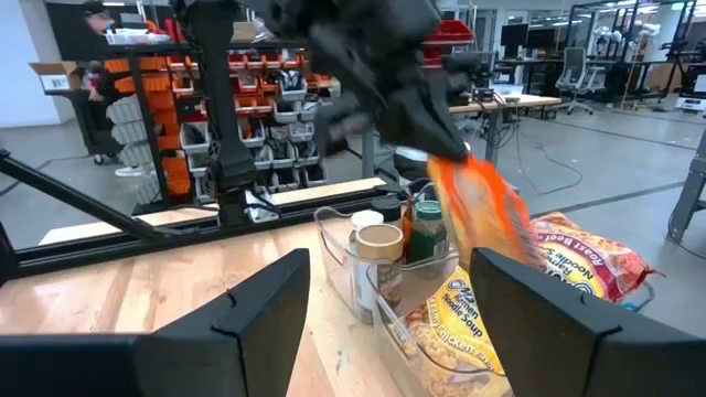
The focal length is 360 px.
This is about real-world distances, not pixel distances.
Pixel (214, 304) and pixel (209, 63) sit about 0.59 meters from each other.
From where the picture was taken, pixel (214, 304) is about 0.07 meters away.
Going straight from pixel (52, 214) to pixel (10, 38) covers 2.67 meters.
Straight-line distance, pixel (630, 61) to pixel (249, 234): 6.44 meters.
Depth-wise, of pixel (249, 234) and pixel (209, 63), the nearer is pixel (209, 63).
